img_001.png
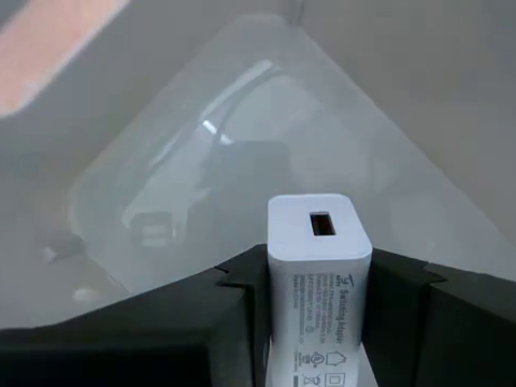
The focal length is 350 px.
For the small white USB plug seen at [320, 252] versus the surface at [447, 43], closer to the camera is the small white USB plug seen at [320, 252].
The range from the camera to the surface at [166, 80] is 151 mm.
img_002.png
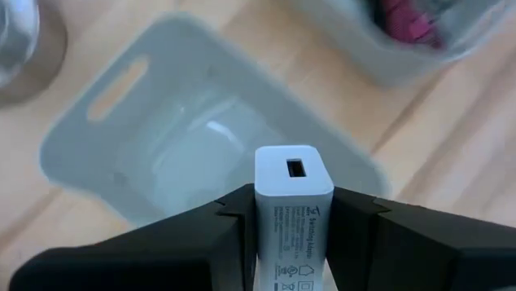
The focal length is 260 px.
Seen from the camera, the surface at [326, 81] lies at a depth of 279 mm.
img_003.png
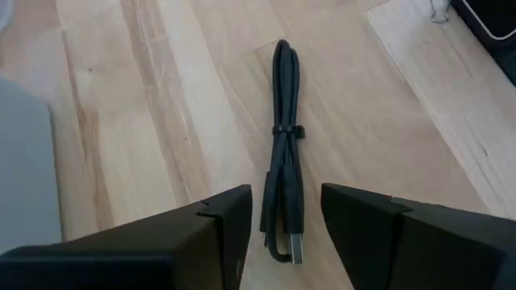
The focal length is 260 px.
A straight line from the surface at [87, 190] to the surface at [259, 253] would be 120 mm long.
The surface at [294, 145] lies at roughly 148 mm from the camera.
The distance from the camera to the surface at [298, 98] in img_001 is 152 mm.
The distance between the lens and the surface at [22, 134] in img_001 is 148 mm.
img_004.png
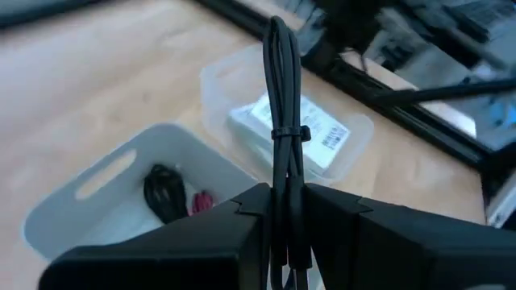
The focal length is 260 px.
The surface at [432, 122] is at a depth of 549 mm.
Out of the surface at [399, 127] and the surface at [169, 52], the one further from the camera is the surface at [399, 127].
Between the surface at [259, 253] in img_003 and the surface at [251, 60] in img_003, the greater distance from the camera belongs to the surface at [251, 60] in img_003.
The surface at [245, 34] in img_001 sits 152 mm from the camera.
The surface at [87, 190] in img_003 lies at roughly 170 mm from the camera.
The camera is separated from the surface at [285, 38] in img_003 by 182 mm.
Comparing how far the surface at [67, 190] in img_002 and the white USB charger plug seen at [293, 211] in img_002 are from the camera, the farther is the surface at [67, 190] in img_002.
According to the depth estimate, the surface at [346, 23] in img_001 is 152 mm from the camera.
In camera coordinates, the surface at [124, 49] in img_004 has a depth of 445 mm.
